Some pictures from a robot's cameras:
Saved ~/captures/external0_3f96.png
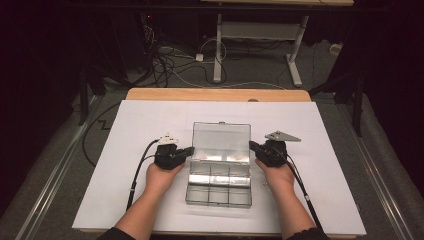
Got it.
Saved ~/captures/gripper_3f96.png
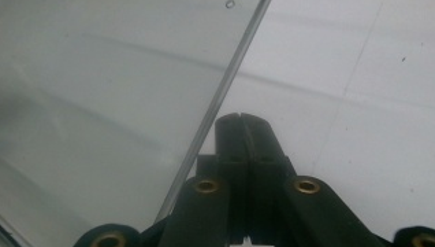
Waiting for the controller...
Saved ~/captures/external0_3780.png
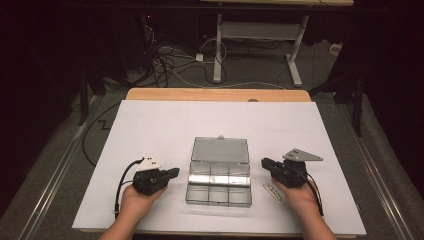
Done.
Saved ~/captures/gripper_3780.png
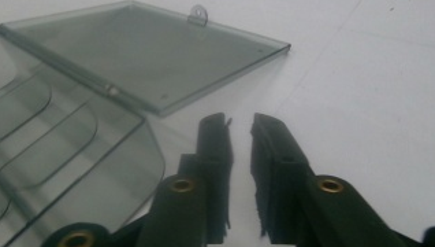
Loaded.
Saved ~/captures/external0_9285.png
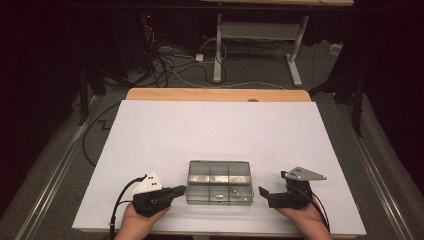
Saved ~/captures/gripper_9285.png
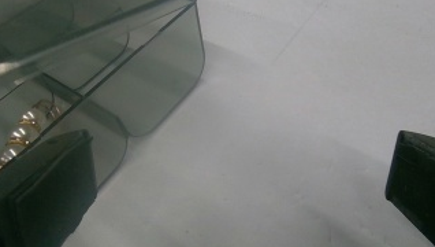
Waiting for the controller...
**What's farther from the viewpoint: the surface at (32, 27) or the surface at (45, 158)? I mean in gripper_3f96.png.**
the surface at (32, 27)

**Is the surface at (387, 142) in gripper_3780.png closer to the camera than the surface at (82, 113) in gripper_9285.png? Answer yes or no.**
no

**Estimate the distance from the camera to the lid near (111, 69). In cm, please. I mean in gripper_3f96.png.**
about 24.4 centimeters

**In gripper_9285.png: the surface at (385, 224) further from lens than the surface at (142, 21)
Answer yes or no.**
no

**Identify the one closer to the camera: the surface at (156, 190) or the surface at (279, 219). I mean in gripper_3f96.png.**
the surface at (279, 219)

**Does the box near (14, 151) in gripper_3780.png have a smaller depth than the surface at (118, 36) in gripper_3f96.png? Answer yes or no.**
yes

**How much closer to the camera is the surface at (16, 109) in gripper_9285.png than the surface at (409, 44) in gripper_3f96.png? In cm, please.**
3.0 centimeters

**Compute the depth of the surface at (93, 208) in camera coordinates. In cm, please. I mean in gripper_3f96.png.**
about 15.9 centimeters

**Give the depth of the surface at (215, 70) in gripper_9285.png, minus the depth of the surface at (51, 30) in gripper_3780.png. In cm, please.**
-12.0 centimeters

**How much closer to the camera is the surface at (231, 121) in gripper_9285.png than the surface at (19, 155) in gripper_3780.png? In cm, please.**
3.8 centimeters

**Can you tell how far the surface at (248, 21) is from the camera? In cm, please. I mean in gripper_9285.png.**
about 19.6 centimeters

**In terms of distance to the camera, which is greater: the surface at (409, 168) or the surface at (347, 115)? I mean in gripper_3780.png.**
the surface at (347, 115)

